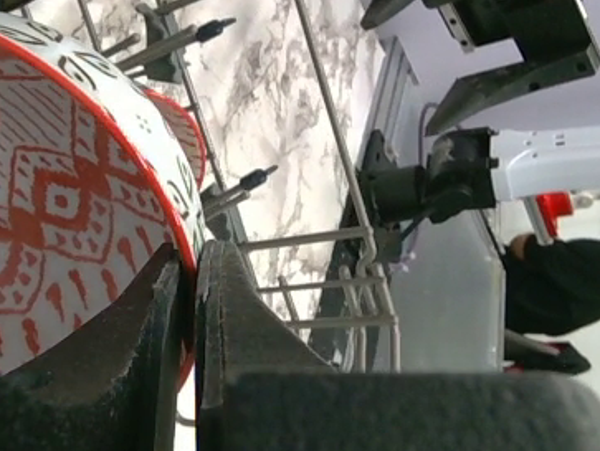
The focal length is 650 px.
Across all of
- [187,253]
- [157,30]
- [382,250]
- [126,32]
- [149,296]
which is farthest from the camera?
[382,250]

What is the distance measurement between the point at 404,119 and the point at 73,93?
0.855 m

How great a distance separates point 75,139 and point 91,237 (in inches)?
1.13

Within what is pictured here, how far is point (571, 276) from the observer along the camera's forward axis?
2.033 metres

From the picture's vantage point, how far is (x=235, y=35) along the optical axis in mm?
572

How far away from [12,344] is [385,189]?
60.7 cm

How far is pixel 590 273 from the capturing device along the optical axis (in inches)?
79.54

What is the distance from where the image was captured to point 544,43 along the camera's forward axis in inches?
18.64

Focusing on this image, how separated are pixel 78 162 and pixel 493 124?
3.109ft

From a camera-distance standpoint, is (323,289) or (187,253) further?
(323,289)

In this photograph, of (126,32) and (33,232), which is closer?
(33,232)

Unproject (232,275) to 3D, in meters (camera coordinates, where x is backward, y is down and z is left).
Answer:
(-0.119, 0.009, 0.013)

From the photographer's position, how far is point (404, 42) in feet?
3.207

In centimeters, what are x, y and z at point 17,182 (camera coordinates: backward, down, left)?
(-17.3, -1.2, 7.9)

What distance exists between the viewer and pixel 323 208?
67.8 cm

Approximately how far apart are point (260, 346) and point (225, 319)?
0.037 ft

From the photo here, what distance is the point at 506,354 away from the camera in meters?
2.063

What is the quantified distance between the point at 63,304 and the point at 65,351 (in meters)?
0.103

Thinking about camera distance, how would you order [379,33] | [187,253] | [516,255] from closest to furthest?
[187,253]
[379,33]
[516,255]

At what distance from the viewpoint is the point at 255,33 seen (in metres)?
0.607

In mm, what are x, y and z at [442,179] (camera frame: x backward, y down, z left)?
(-708, -50, -149)

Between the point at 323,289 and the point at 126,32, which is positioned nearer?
the point at 126,32

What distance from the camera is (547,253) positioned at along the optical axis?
2045 mm
